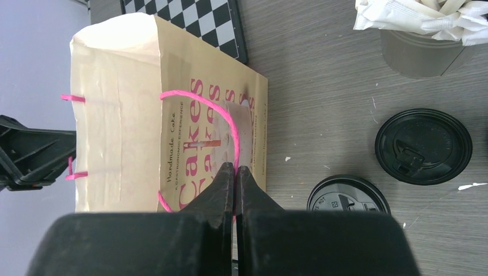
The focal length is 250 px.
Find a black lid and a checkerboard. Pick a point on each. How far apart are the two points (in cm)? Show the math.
Black lid: pixel (422, 144), depth ≈ 29.6 cm
Checkerboard: pixel (207, 17), depth ≈ 47.4 cm
Gap across the image ≈ 37.1 cm
Depth gap = 47.4 - 29.6 = 17.8 cm
Total distance = sqrt(gap across the image^2 + depth gap^2) = sqrt(37.1^2 + 17.8^2) = 41.1 cm
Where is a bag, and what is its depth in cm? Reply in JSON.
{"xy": [175, 156], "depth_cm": 21.2}
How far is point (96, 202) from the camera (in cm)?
23.4
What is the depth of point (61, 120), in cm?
72.2
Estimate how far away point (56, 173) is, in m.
0.309
